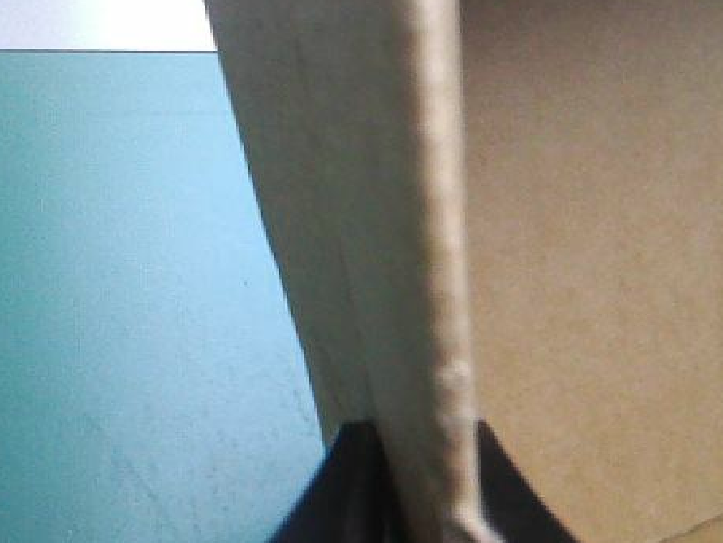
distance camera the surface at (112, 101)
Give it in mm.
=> About 469 millimeters
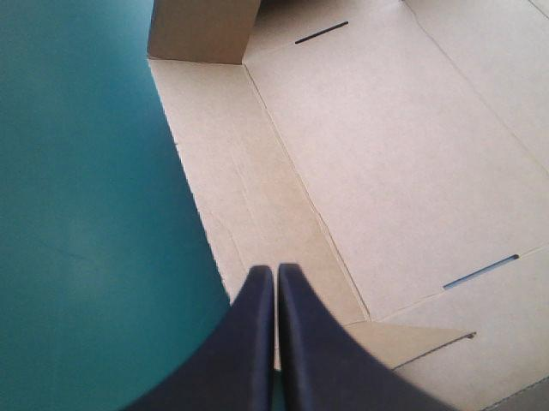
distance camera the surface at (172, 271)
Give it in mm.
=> About 328 millimeters
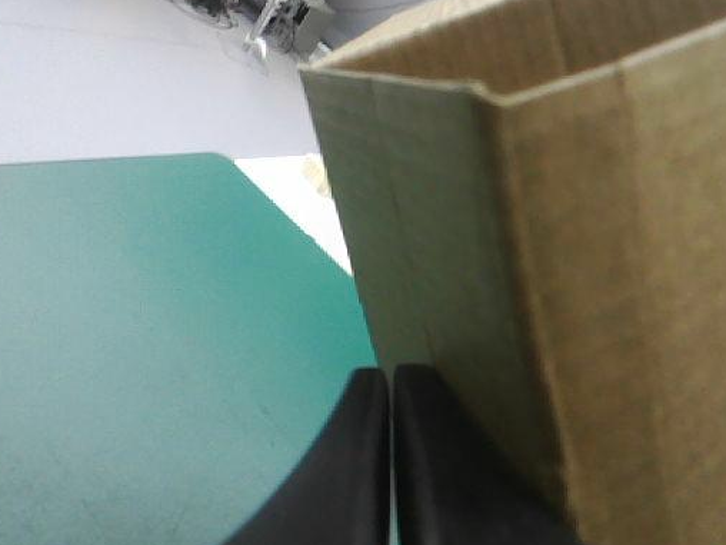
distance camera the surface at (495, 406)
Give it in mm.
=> About 88 millimeters
